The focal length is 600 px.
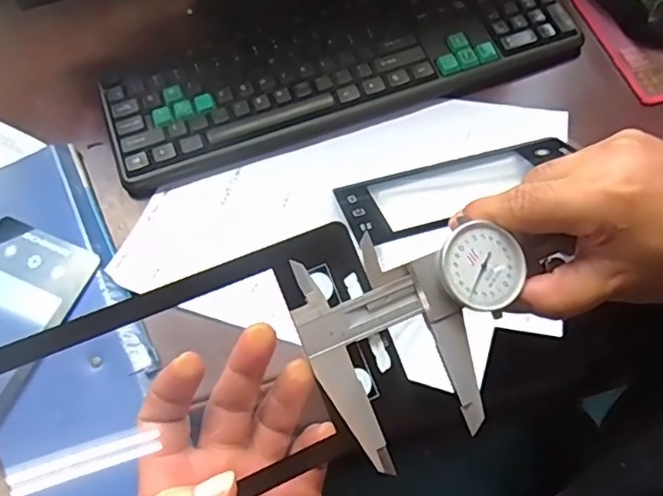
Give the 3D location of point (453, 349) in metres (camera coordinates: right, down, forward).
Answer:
(0.060, 0.049, 0.294)

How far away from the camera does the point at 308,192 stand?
19.76 inches

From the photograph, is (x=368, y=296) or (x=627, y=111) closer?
(x=368, y=296)

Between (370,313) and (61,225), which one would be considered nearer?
(370,313)

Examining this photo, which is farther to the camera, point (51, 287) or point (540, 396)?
point (540, 396)

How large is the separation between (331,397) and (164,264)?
0.819 feet

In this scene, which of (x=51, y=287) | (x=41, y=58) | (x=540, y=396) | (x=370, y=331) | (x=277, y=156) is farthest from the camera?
(x=540, y=396)

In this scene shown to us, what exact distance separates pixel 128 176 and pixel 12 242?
10.3 cm

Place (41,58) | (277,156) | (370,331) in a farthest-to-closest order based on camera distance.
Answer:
(41,58), (277,156), (370,331)

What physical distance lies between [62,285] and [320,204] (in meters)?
0.209

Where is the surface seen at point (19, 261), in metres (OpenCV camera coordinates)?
(-0.244, 0.011, 0.472)

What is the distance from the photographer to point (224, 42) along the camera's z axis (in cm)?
55.5

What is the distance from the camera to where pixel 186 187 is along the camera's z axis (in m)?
0.516

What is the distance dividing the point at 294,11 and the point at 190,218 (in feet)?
0.755

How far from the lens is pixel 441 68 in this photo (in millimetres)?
537

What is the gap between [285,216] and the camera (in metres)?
0.493

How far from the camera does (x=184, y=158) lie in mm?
510

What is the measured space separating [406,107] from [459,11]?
0.110 m

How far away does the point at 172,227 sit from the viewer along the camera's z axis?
0.495 m

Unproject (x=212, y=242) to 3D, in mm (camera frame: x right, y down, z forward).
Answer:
(-97, -5, 488)

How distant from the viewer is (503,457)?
96.6 cm

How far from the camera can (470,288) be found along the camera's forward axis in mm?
288

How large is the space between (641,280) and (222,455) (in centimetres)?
20.9
